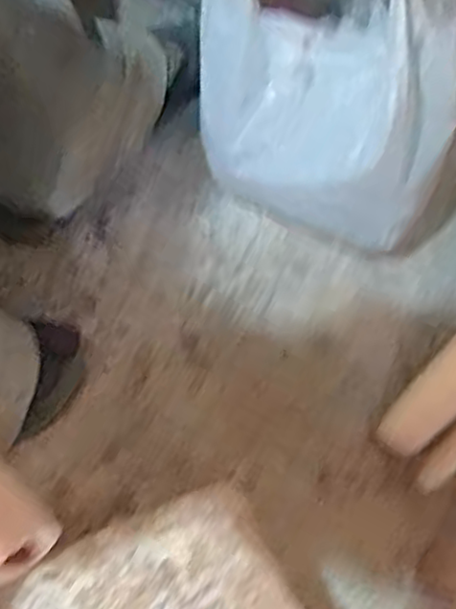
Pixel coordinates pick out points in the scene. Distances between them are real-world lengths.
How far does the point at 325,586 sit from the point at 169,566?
0.482ft

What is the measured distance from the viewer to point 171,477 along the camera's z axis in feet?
1.740

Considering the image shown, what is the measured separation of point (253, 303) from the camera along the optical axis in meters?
0.589

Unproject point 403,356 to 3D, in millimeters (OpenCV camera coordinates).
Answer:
(140, 44, 578)

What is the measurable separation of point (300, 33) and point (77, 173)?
20.0 cm

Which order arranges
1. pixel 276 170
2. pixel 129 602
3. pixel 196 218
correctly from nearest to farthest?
pixel 129 602, pixel 276 170, pixel 196 218

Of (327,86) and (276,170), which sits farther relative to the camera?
(276,170)

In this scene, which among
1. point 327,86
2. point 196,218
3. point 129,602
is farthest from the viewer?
point 196,218

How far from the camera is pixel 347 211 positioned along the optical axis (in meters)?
0.544

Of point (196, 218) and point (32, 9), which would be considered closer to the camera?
point (32, 9)

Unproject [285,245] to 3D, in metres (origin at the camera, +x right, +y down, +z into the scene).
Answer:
(0.046, -0.048, 0.606)

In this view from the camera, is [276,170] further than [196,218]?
No

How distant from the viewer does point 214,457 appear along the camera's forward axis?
538 mm

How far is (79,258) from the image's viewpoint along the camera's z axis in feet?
1.917

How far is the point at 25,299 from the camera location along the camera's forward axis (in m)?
0.571

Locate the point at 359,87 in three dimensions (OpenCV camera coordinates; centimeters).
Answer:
(8.3, -13.7, 48.0)

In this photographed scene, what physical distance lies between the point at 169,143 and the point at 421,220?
0.225 m

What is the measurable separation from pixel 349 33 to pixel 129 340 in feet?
0.887

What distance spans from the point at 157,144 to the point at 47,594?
1.237 ft

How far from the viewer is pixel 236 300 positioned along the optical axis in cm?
59.0

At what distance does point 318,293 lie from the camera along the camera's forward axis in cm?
58.8

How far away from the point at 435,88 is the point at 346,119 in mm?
57

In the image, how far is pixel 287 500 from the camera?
1.739 ft
